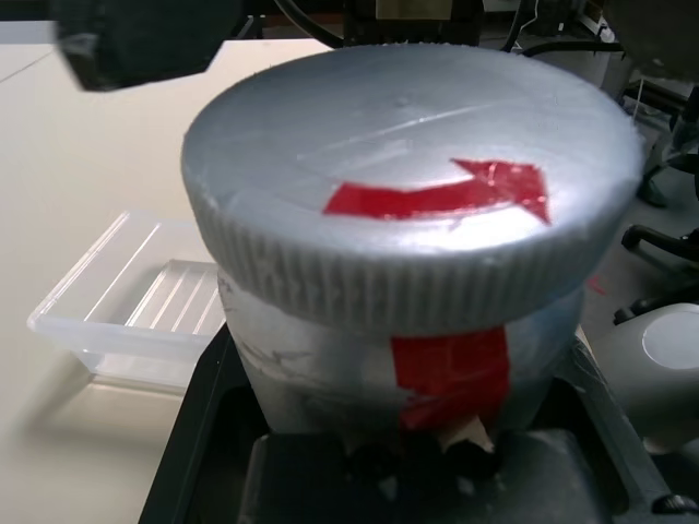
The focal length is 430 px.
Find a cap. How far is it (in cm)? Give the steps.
Pixel: (418, 188)
Endpoints: (187, 189), (634, 189)
Apparent size = 634 - 187 = 447 px
Real size ≈ 5.8 cm
Depth = focal length × real size / apparent size = 430 × 5.8 / 447 = 5.6 cm
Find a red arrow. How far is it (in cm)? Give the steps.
Pixel: (498, 182)
Endpoints: (339, 187), (547, 192)
Apparent size = √((547 - 339)² + (192 - 187)²) = 208 px
Real size ≈ 2.6 cm
Depth = focal length × real size / apparent size = 430 × 2.6 / 208 = 5.4 cm
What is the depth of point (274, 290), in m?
0.056
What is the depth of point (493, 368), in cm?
6.2
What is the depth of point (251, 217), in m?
0.053
